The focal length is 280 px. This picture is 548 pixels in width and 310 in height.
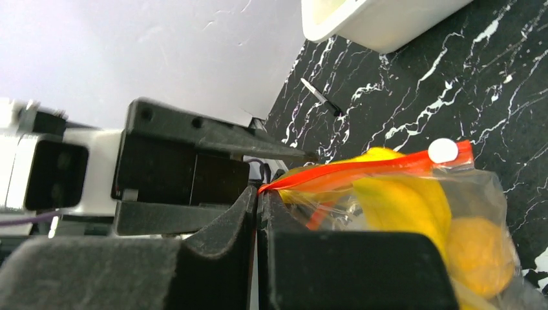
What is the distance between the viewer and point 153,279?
0.03 metres

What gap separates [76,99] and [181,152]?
56.2 cm

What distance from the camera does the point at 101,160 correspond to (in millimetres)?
182

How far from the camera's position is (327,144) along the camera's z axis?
52.4 cm

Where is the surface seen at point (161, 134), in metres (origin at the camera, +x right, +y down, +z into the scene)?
(-0.074, -0.015, 0.183)

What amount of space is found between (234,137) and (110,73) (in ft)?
1.82

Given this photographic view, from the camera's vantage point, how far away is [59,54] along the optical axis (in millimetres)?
550

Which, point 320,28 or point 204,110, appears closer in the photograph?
point 320,28

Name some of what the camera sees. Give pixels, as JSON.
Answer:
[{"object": "red zipper", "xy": [362, 169]}]

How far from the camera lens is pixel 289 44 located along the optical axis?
2.266 feet

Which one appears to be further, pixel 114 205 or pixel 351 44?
pixel 351 44

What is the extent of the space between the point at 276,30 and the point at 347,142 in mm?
354

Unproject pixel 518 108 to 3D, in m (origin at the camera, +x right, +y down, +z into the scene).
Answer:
(0.253, -0.051, 0.286)

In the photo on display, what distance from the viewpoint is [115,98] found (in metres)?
0.64

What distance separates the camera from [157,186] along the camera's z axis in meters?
0.19

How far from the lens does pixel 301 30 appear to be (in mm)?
671

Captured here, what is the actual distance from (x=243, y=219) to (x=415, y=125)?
35.5 cm

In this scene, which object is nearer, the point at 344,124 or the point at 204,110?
the point at 344,124
